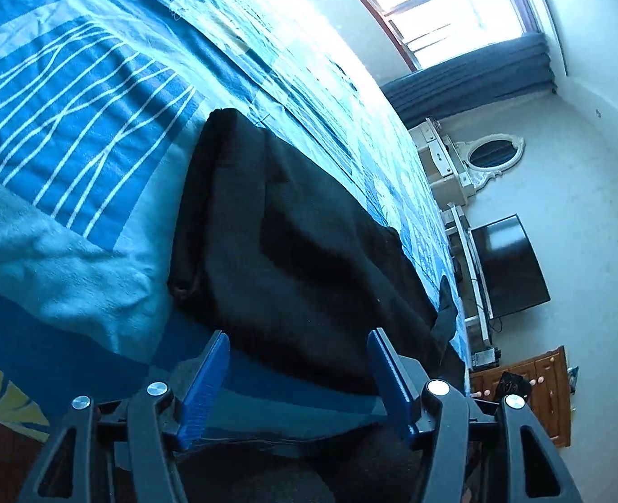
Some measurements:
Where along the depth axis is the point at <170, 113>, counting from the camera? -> 153 millimeters
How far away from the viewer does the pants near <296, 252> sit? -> 177 millimeters
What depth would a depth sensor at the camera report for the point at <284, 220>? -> 176 millimeters
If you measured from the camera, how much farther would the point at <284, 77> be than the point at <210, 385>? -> 254 millimeters
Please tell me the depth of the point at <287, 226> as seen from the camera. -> 176 millimeters
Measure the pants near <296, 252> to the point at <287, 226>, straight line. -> 18 millimeters
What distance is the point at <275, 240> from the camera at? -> 167 millimeters
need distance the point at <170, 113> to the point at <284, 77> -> 251 millimeters
